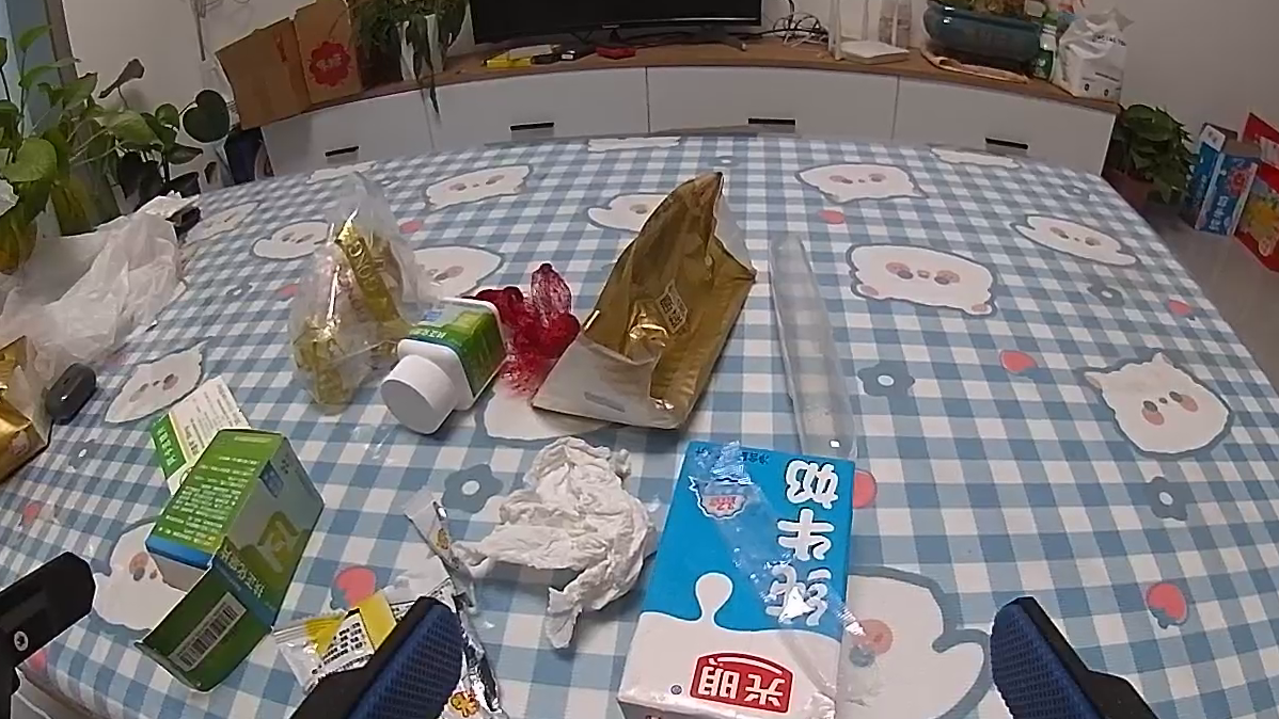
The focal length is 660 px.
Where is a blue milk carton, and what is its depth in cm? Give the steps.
Location: (737, 642)
Edge pixels: (647, 588), (843, 617)
Apparent size = √((843 - 647)² + (617 - 588)²) = 198 px
True size ≈ 6.3 cm
Depth = focal length × true size / apparent size = 660 × 6.3 / 198 = 21.0 cm
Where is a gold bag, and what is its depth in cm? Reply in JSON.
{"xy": [642, 358], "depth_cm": 28.2}
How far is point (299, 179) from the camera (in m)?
0.603
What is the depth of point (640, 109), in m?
1.393
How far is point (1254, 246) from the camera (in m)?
1.520
